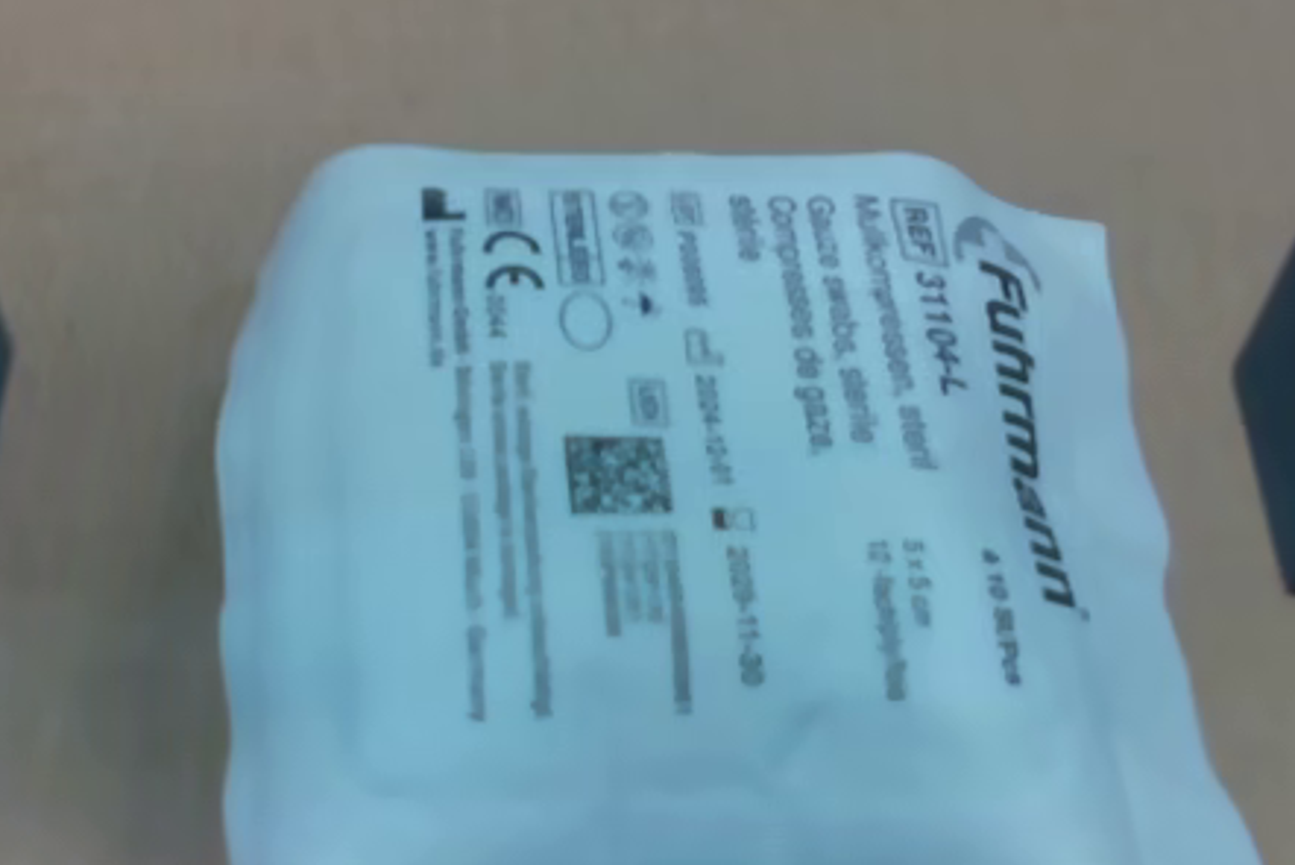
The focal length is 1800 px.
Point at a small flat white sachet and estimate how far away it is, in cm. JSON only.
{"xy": [716, 552], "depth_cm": 14.2}
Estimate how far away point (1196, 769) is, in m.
0.15
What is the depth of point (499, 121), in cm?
20.0
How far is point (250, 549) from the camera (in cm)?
14.4
